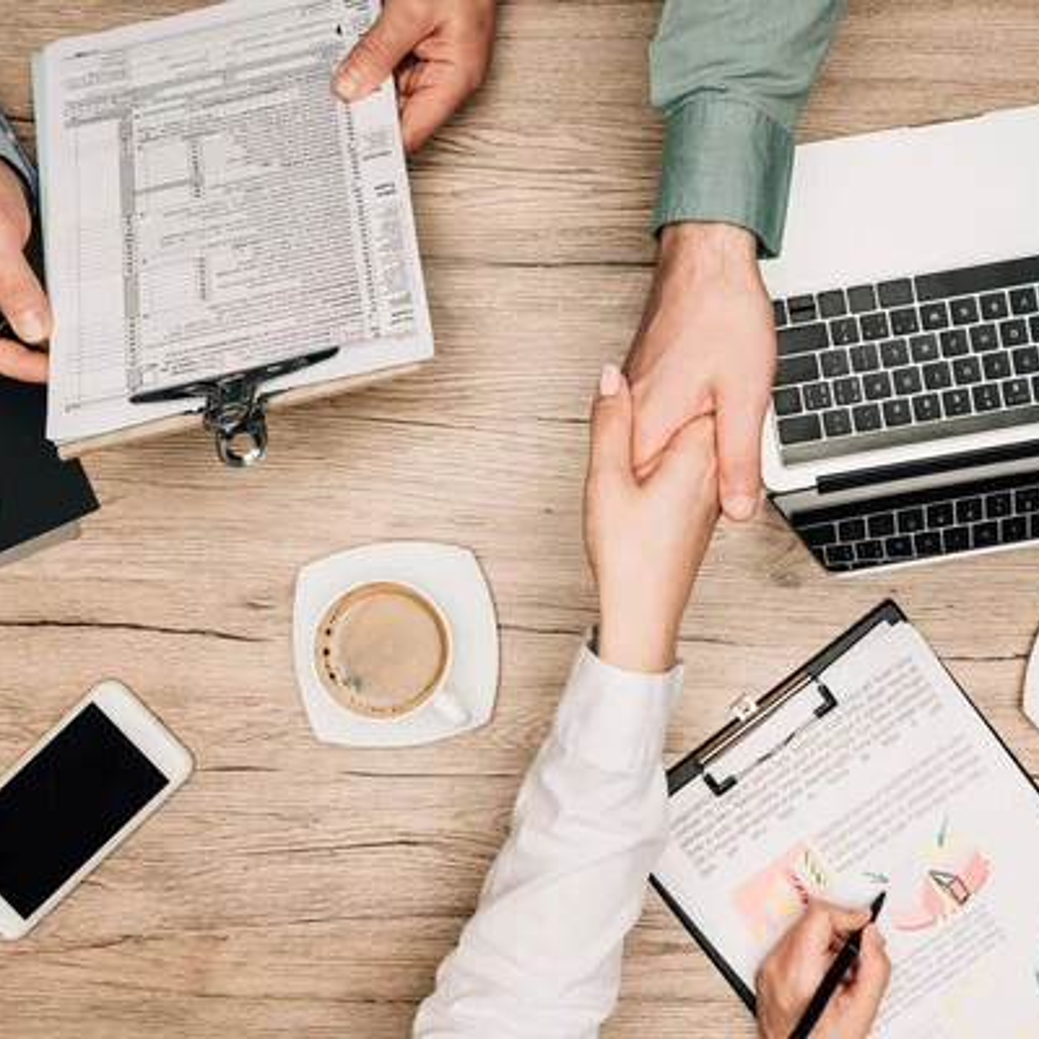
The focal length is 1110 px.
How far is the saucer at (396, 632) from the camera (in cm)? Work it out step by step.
Edge pixels: (291, 644), (501, 644)
Real size: about 19.2 cm
Size in pixels = 501 - 291 = 210 px
Distance from the camera = focal length * real size / size in pixels = 1110 * 19.2 / 210 = 101.5 cm
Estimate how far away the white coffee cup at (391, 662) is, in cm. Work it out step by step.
Edge pixels: (314, 653), (450, 653)
Real size: about 12.3 cm
Size in pixels = 450 - 314 = 136 px
Distance from the camera = focal length * real size / size in pixels = 1110 * 12.3 / 136 = 100.4 cm
